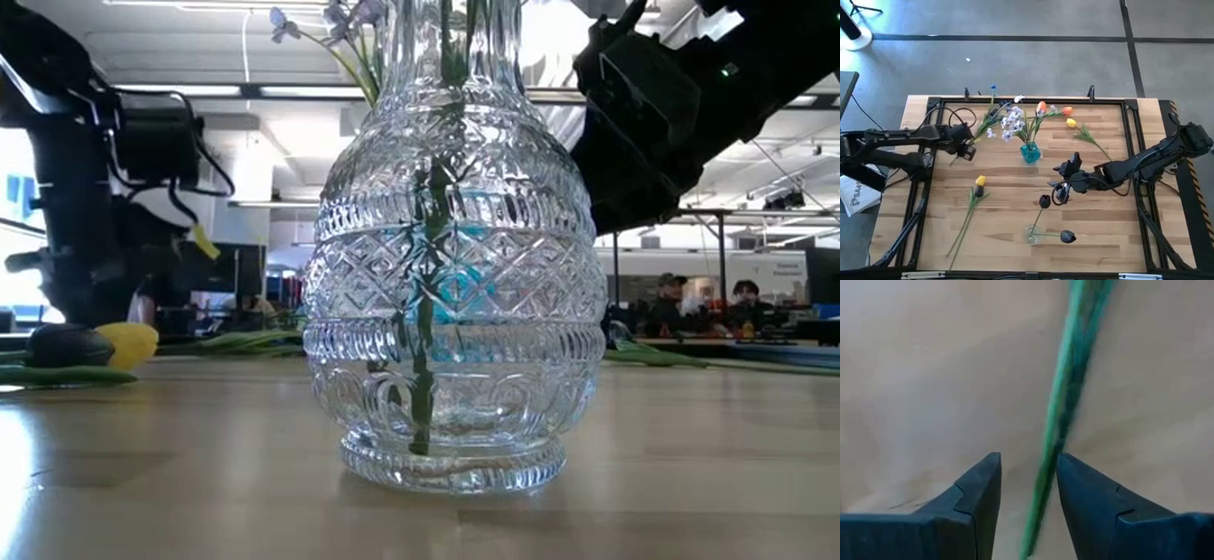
Input: To reach the thin green flower stem seen at (1065, 372), how far do I go left or right, up or down, forward or back? Report lengths in cm. Round it.
Output: Right 2 cm, then up 4 cm, then forward 3 cm
